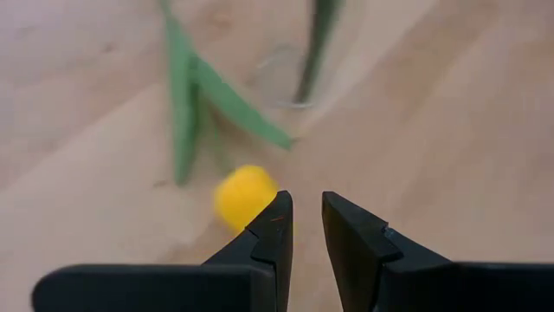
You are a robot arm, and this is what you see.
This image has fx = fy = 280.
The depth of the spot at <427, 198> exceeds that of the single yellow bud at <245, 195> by 4.8 cm.
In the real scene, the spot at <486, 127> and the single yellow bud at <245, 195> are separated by 20.0 cm, point to point.
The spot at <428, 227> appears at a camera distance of 18.0 cm.
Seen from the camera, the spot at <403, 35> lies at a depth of 23.7 cm.
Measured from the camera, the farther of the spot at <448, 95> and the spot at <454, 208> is the spot at <448, 95>.
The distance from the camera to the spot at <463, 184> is 19.6 cm.
